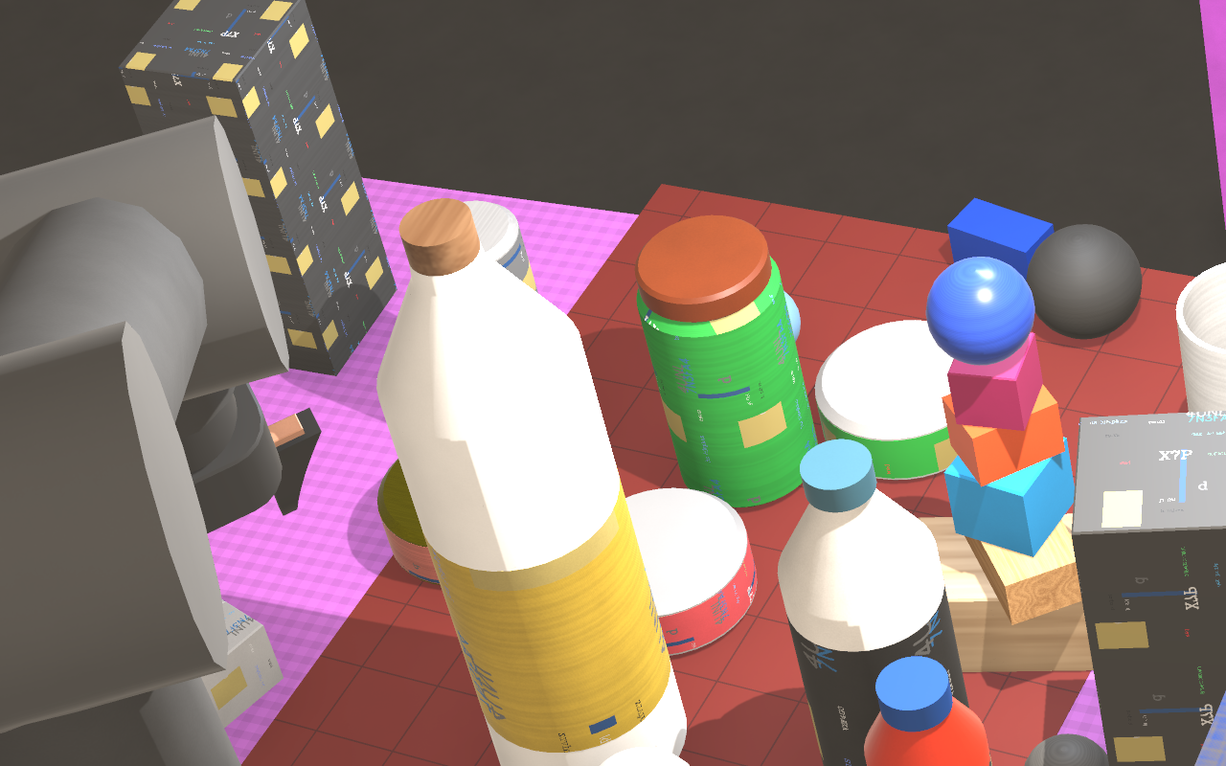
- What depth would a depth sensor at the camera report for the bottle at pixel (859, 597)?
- 1.46 m
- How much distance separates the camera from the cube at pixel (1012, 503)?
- 1.53 m
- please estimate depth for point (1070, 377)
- 1.74 m
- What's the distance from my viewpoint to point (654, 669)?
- 1.56 m
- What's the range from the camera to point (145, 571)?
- 0.93 m
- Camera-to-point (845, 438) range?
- 1.70 m
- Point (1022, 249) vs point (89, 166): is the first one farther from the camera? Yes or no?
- Yes
